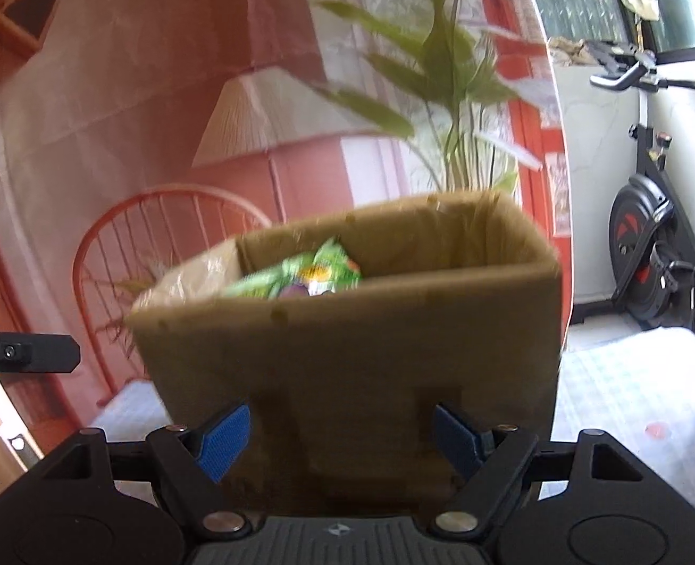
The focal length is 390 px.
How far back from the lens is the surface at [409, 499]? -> ~263 mm
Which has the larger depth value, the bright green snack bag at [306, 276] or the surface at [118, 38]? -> The surface at [118, 38]
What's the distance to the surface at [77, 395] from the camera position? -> ~642 mm
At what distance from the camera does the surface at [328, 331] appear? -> ~218 mm
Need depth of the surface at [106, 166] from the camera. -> ~526 mm
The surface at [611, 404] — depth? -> ~342 mm
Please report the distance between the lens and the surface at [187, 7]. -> ~463 mm
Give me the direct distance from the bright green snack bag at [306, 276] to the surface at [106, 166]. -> ~435 mm
